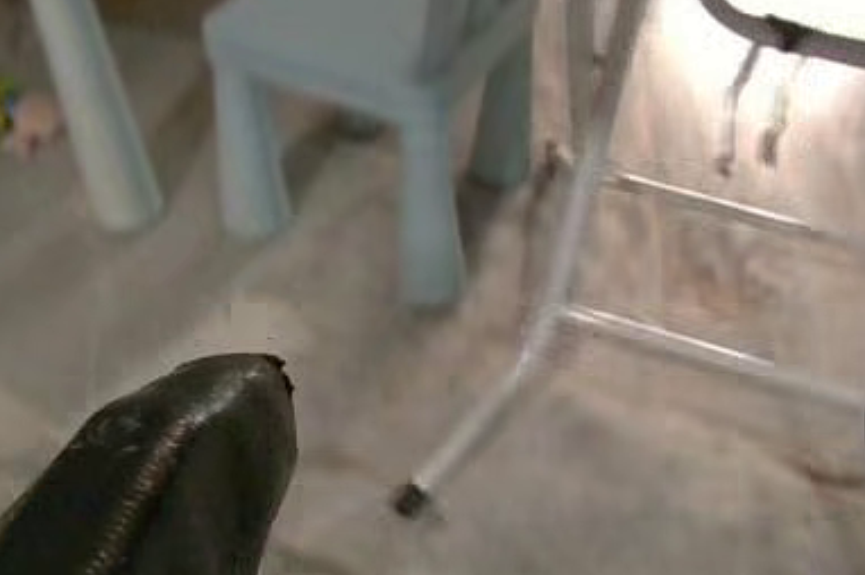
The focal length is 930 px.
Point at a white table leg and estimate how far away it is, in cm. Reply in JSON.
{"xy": [109, 152], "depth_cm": 107.3}
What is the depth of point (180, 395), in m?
0.08
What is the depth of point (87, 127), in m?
1.04
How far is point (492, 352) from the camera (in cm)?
106.8
